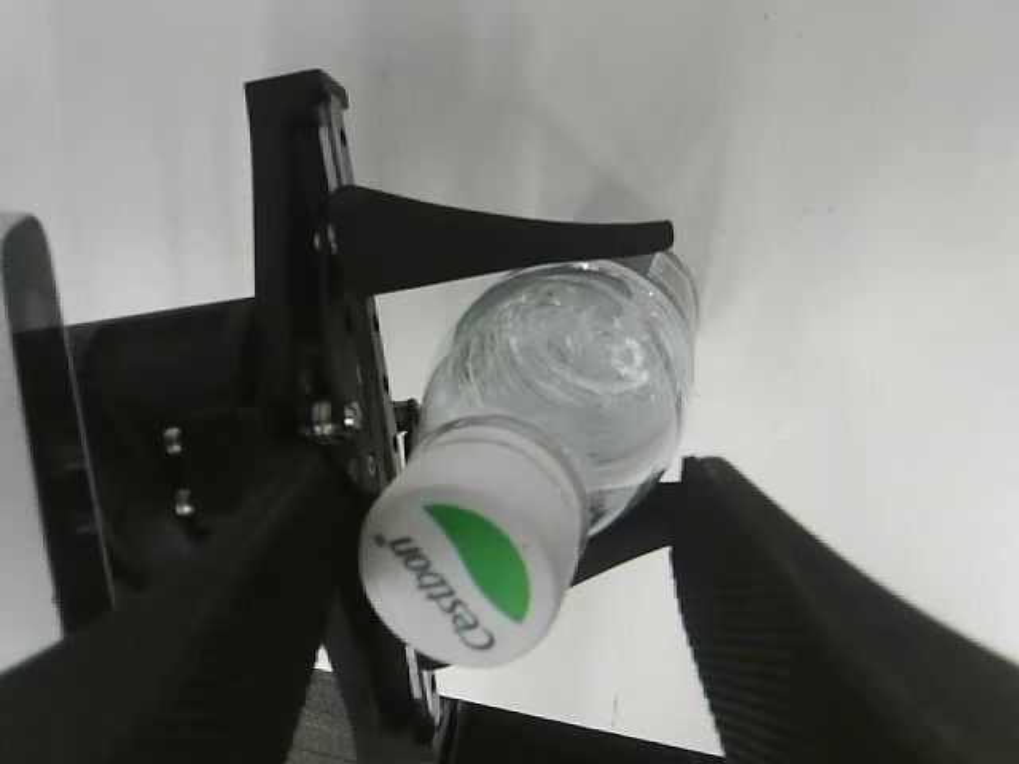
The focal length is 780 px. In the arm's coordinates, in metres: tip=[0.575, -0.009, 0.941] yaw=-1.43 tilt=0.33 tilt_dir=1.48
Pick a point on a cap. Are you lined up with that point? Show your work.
Cap: pixel (473, 548)
Spot straight below the gripper: (506, 516)
Error right in the picture ≈ -0.001 m
Error up in the picture ≈ 0.002 m
Picture right, in the arm's axes = (cos(yaw), sin(yaw)) = (cos(-1.43), sin(-1.43)) = (0.140, -0.990)
Picture up, in the arm's axes = (-sin(yaw), cos(yaw)) = (0.990, 0.140)
Move = error right × picture right + error up × picture up = -0.001 × (0.140, -0.990) + 0.002 × (0.990, 0.140) = (0.002, 0.001) m
New position = tip + move = (0.575, -0.009) + (0.002, 0.001) = (0.577, -0.008) m
Distance to move = √(0.002² + 0.001²) = 0.002 m
Lined up (within 0.02 m)? 0.002 < 0.02, so yes
